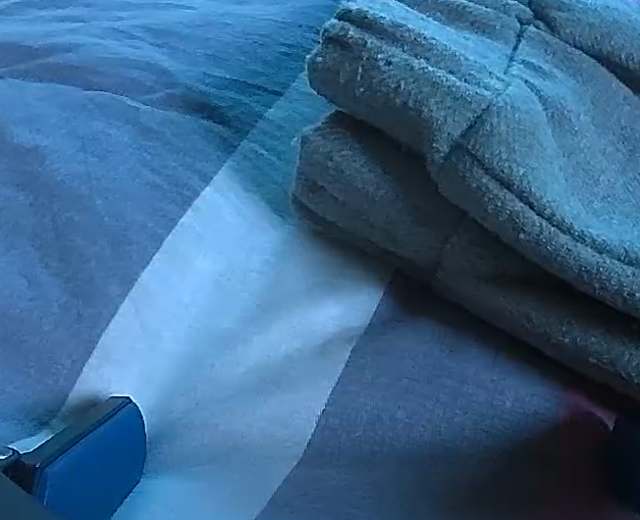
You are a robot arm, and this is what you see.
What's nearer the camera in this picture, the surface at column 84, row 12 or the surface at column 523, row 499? the surface at column 523, row 499
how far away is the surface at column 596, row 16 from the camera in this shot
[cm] around 20.8 cm
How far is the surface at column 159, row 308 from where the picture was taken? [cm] around 15.5 cm
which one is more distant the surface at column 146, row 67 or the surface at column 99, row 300 the surface at column 146, row 67
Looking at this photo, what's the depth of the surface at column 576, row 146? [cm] around 17.2 cm
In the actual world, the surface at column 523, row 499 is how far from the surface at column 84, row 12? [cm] around 23.0 cm
